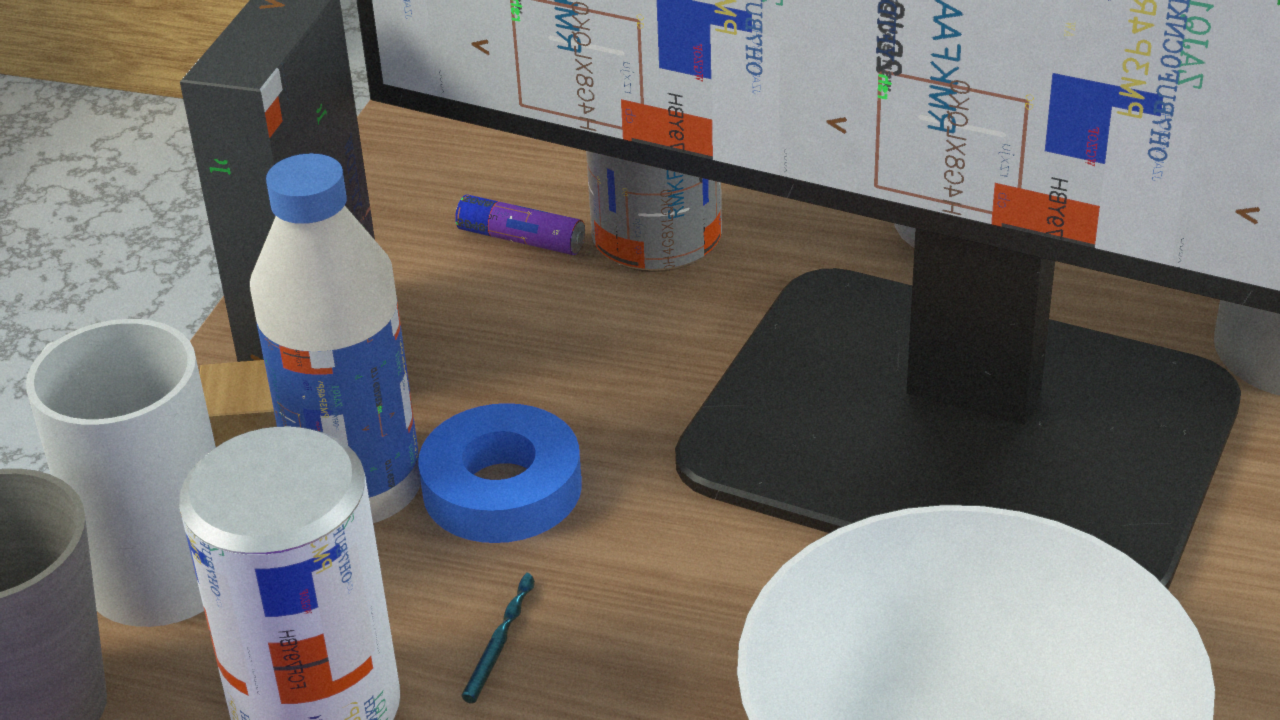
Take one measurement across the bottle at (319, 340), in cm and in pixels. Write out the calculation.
Physical size ≈ 5.7 cm
Opposite edges: (262, 349), (400, 329)
Apparent size = √((400 - 262)² + (349 - 329)²) = 139 px
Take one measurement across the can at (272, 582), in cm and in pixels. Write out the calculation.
Physical size ≈ 6.4 cm
Opposite edges: (201, 594), (379, 565)
Apparent size = √((379 - 201)² + (594 - 565)²) = 180 px
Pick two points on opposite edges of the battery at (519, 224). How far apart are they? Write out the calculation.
Physical size ≈ 6.8 cm
Opposite edges: (456, 210), (583, 238)
Apparent size = √((583 - 456)² + (238 - 210)²) = 130 px
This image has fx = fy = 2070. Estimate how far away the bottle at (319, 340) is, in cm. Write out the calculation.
Depth = focal length × physical size / apparent size = 2070 × 5.7 / 139 = 84.9 cm
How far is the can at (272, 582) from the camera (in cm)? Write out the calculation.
Depth = focal length × physical size / apparent size = 2070 × 6.4 / 180 = 73.6 cm
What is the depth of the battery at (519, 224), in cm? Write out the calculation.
Depth = focal length × physical size / apparent size = 2070 × 6.8 / 130 = 108.3 cm
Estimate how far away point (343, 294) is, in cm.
82.4
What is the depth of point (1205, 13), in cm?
74.9
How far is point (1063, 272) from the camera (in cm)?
101.7
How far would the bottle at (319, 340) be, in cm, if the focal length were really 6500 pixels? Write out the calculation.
Depth = focal length × physical size / apparent size = 6500 × 5.7 / 139 = 266.5 cm
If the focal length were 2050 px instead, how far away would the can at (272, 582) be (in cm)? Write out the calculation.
Depth = focal length × physical size / apparent size = 2050 × 6.4 / 180 = 72.9 cm
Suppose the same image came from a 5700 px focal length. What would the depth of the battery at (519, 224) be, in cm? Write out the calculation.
Depth = focal length × physical size / apparent size = 5700 × 6.8 / 130 = 298.2 cm
